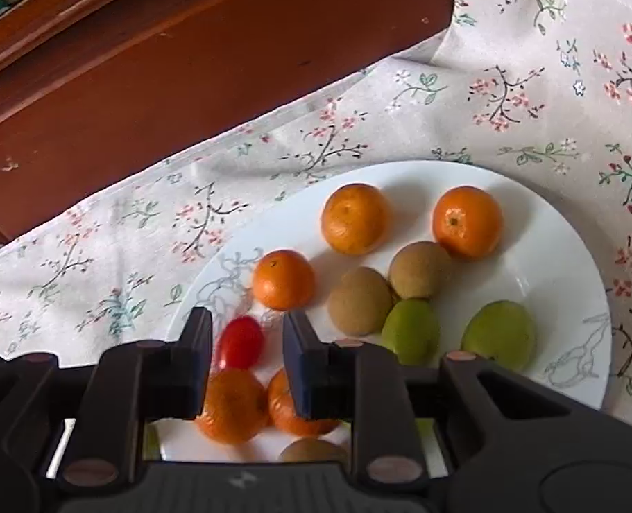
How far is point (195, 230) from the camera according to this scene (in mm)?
315

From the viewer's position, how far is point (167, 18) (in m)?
0.28

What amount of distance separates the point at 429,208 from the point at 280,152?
12.5 cm

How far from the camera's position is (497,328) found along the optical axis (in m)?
0.18

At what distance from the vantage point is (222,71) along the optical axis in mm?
317

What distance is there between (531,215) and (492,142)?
6.9 cm

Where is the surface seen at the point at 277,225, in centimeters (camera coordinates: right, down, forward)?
(-2.1, -1.7, 28.0)

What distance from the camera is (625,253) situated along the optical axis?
20.7 centimetres

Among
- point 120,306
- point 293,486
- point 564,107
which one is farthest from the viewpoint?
point 120,306

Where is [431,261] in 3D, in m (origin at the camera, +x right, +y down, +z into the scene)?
(0.049, 0.003, 0.213)

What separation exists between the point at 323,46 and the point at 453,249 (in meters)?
0.17

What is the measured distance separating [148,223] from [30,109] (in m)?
0.12

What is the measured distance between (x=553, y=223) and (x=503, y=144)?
72 millimetres

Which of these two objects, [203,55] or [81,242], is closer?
[203,55]

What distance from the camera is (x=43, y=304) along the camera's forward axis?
1.073 ft

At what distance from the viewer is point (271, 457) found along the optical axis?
0.680 ft

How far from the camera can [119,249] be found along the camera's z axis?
13.00 inches

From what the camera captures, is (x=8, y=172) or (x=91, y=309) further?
(x=8, y=172)

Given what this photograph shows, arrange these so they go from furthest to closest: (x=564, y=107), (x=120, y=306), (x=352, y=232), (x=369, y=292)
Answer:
1. (x=120, y=306)
2. (x=564, y=107)
3. (x=352, y=232)
4. (x=369, y=292)

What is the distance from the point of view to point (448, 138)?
290 mm

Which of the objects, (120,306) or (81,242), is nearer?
(120,306)

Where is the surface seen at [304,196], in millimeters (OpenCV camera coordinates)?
(-6, -33, 286)
